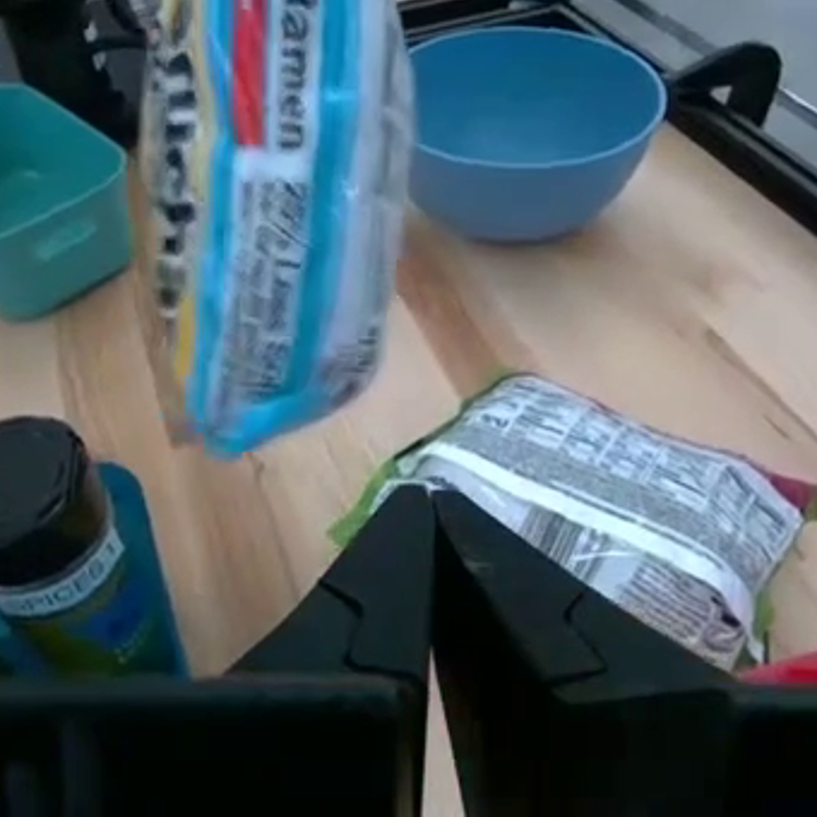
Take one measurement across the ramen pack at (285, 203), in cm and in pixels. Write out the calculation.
Real size: about 4.3 cm
Edge pixels: (152, 203), (404, 203)
Apparent size = 404 - 152 = 252 px
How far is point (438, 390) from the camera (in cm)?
36.5
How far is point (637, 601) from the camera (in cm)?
24.9
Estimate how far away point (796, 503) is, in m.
0.282
